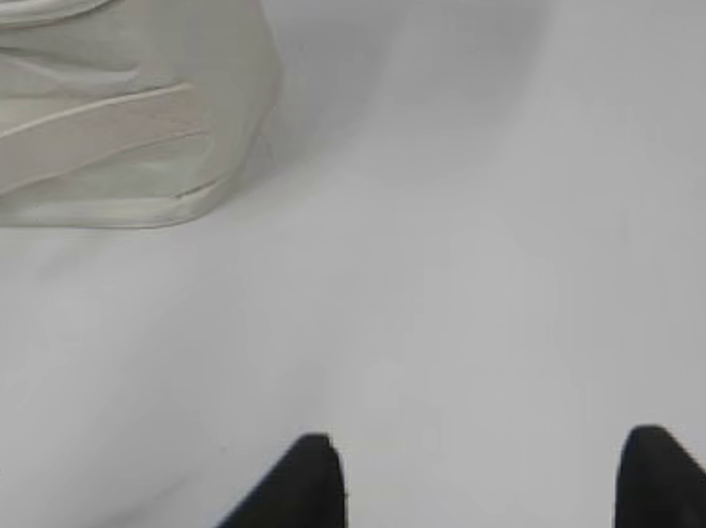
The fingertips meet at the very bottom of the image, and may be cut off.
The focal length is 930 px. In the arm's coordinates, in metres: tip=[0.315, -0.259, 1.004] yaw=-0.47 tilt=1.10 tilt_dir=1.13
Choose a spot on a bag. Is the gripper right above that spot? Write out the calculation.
Bag: pixel (74, 84)
Going straight down, the gripper lands: below the image
Gap right in the image ≈ -0.173 m
Gap up in the image ≈ 0.265 m
Image right, in the arm's axes = (cos(yaw), sin(yaw)) = (cos(-0.47), sin(-0.47)) = (0.892, -0.453)
Image up, in the arm's axes = (-sin(yaw), cos(yaw)) = (0.453, 0.892)
Move = gap right × image right + gap up × image up = -0.173 × (0.892, -0.453) + 0.265 × (0.453, 0.892) = (-0.034, 0.315) m
Goal = tip + move = (0.315, -0.259) + (-0.034, 0.315) = (0.281, 0.056) m
Distance to move = √((-0.034)² + 0.315²) = 0.317 m
Lined up (within 0.02 m)? 0.317 ≥ 0.02, so no
